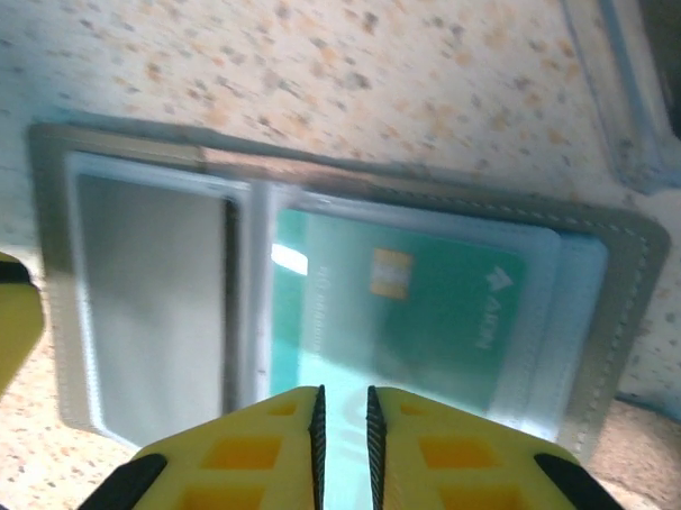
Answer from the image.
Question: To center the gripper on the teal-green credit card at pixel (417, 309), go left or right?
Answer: right

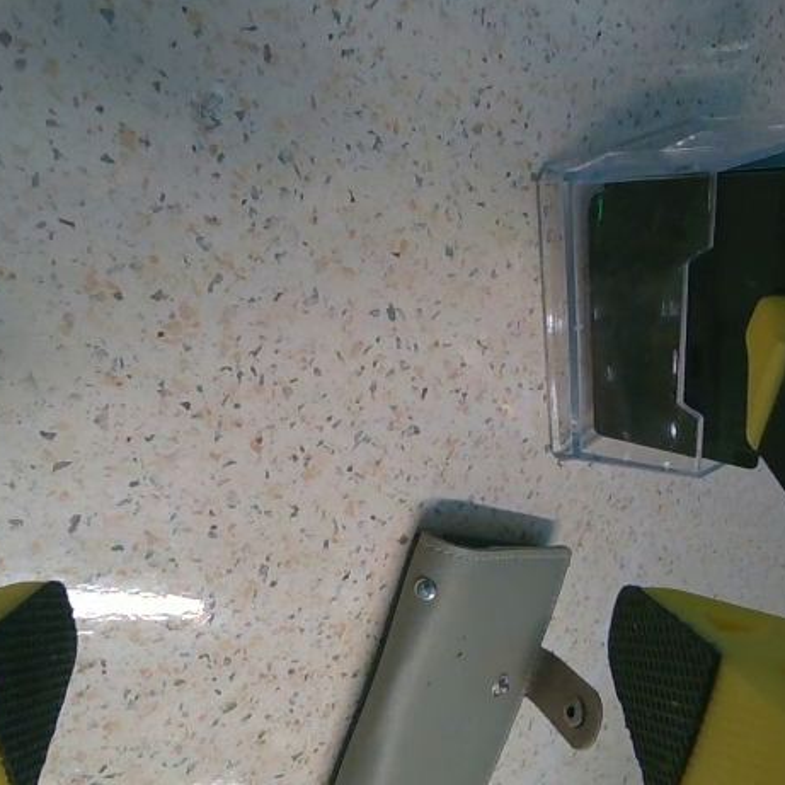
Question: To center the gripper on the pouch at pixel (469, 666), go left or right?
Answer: right

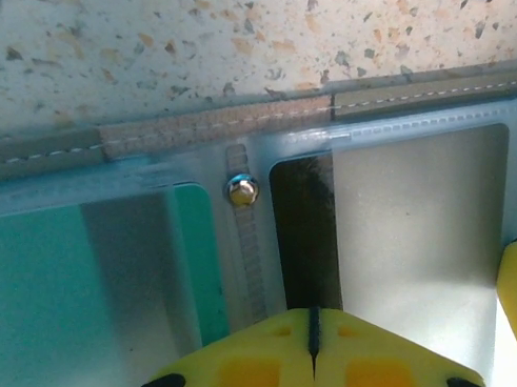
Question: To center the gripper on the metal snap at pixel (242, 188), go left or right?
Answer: left

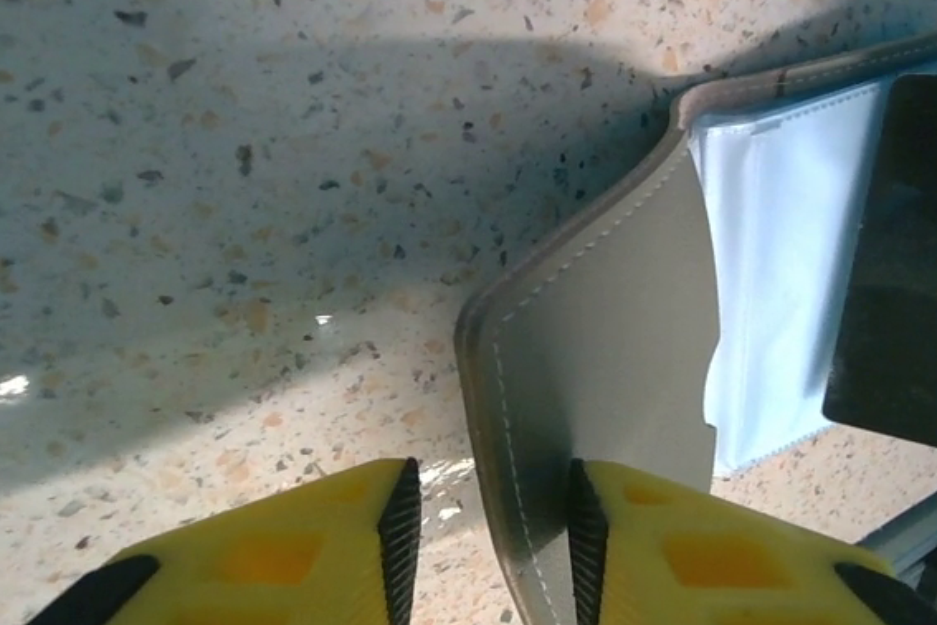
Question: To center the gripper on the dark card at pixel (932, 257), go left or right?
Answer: right

